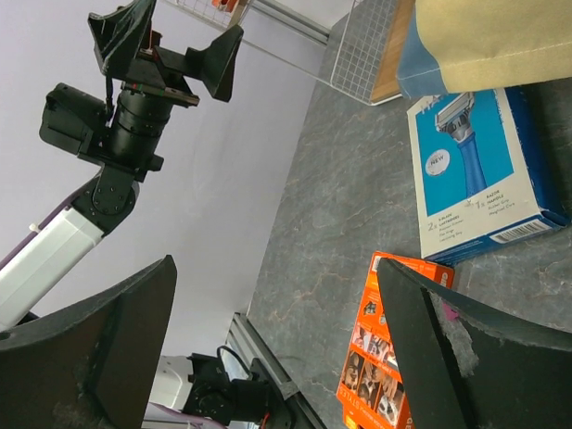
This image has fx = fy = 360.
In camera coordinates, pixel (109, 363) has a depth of 9.1 centimeters.
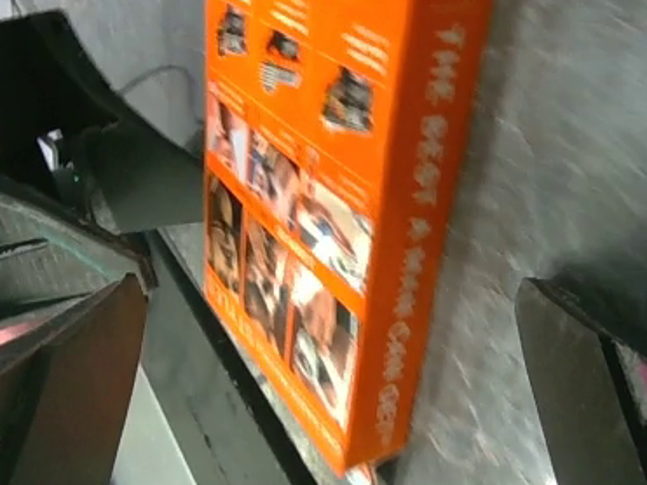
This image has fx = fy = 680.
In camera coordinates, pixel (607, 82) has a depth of 12.4 centimeters.
